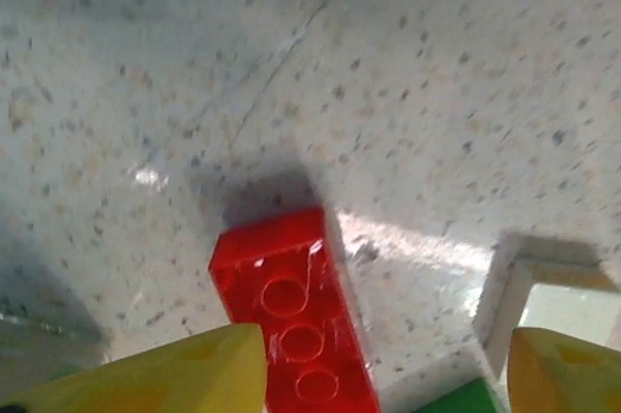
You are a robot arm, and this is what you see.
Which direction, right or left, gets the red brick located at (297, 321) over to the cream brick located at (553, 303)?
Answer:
right
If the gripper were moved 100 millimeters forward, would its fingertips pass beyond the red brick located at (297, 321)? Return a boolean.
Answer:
true
